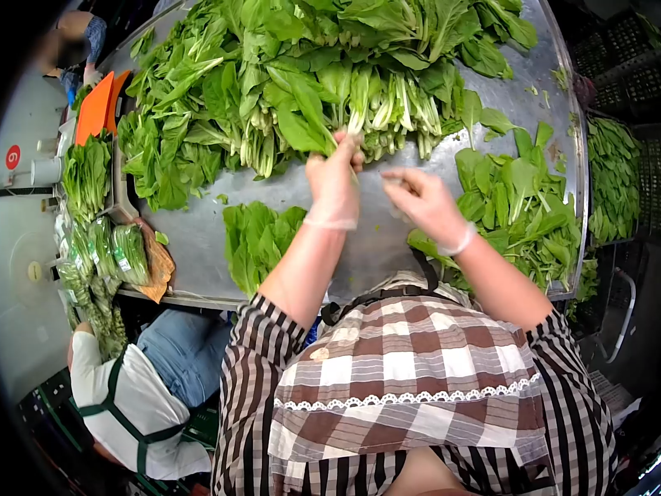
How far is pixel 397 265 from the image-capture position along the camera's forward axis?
0.58 metres

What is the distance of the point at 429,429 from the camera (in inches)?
5.64

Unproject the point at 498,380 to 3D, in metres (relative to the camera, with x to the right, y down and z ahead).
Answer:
(0.141, 0.116, 0.161)

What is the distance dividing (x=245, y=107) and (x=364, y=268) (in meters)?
0.42

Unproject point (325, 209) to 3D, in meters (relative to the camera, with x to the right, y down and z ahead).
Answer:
(-0.007, -0.049, 0.322)

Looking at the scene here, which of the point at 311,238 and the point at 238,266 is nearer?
the point at 311,238

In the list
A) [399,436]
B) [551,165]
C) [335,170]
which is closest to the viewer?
[399,436]

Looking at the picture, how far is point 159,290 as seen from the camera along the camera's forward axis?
26.33 inches

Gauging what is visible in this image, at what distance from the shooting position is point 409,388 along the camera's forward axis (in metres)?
0.19

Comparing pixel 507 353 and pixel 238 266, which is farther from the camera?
pixel 238 266

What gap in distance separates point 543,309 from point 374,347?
0.24m

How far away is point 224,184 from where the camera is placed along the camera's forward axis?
570 mm

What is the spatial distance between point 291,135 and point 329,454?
35.7 cm

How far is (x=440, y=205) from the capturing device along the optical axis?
29.6 centimetres

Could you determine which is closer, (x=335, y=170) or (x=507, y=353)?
(x=507, y=353)

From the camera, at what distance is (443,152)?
45.8cm

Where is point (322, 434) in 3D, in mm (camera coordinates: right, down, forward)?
(-12, 148, 163)

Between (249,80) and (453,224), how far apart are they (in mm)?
348

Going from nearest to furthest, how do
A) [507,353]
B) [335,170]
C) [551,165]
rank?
1. [507,353]
2. [335,170]
3. [551,165]

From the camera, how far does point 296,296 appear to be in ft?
1.03

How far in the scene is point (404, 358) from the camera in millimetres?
215

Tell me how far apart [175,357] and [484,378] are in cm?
87.4

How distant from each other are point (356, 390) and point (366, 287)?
1.304ft
